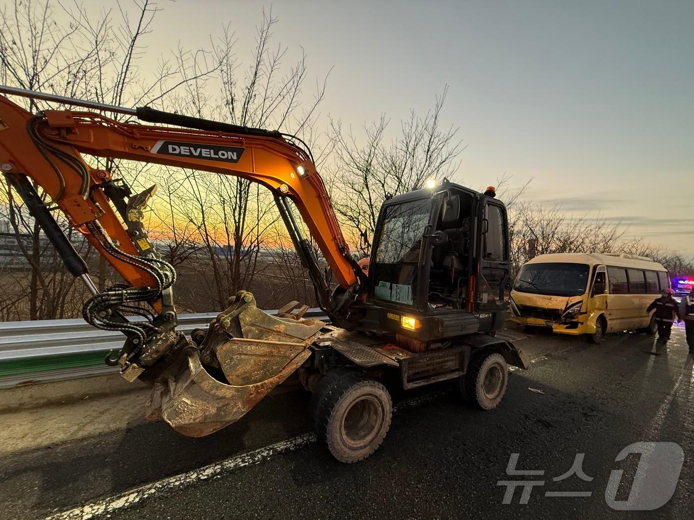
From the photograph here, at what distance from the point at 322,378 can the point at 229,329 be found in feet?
3.60

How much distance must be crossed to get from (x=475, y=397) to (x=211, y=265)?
5790 mm

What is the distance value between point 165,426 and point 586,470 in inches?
164

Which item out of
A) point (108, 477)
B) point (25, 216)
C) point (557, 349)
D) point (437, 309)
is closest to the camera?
point (108, 477)

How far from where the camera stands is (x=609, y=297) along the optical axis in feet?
27.2

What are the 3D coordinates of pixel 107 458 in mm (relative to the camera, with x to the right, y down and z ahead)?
(-2107, 1754, 2723)

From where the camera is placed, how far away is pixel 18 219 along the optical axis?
199 inches

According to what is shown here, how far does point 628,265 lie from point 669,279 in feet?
16.7

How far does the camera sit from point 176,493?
238 cm

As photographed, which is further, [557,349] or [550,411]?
[557,349]

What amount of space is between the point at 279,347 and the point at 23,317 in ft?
17.8

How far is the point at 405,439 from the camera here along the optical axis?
3240 millimetres

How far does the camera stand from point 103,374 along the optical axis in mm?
4293

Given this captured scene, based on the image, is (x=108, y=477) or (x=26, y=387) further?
(x=26, y=387)

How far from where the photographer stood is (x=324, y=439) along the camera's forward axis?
2.80 meters

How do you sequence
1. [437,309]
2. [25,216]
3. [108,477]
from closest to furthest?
[108,477]
[437,309]
[25,216]

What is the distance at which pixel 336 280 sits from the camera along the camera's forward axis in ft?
15.6

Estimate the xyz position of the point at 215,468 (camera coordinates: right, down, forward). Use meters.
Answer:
(-1.12, 1.79, 2.65)

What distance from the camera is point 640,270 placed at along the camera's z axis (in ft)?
33.0

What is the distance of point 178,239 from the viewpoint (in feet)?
21.2

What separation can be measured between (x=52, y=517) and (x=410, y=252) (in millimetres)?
3799

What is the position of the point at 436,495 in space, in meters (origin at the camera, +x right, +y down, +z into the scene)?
(0.73, 1.91, 2.50)

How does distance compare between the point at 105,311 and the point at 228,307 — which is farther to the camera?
the point at 228,307
